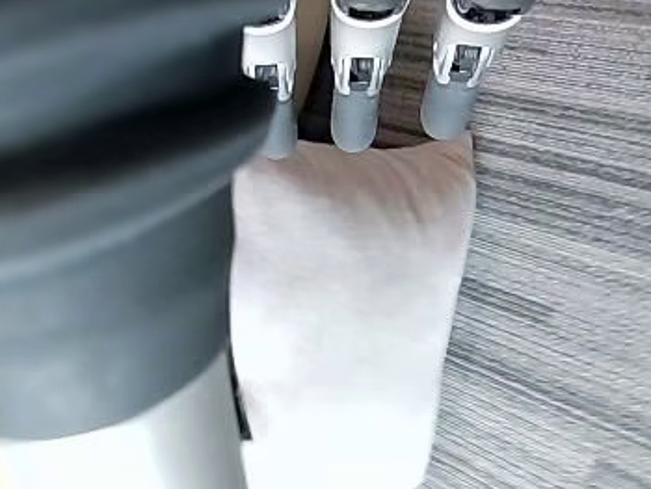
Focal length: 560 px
> Ranking the grey cushion at (339, 350) and the point at (13, 103) by distance from the camera, which comes out farther?
(a) the grey cushion at (339, 350)
(b) the point at (13, 103)
(a)
> Ranking the point at (359, 346) and the point at (438, 346) by distance from the camera, which comes out farther?
(a) the point at (359, 346)
(b) the point at (438, 346)
(b)
> Ranking the point at (465, 13) and the point at (514, 289) by distance from the camera, which comes out farther?
(a) the point at (465, 13)
(b) the point at (514, 289)
(b)
> Ranking the point at (82, 216) and the point at (562, 77) by distance from the camera, which comes out farther?
(a) the point at (82, 216)
(b) the point at (562, 77)
(b)
> How far does the grey cushion at (339, 350) sit from the point at (13, 103)?
(a) 26 cm
(b) 46 cm
(c) 15 cm
(d) 81 cm
(b)
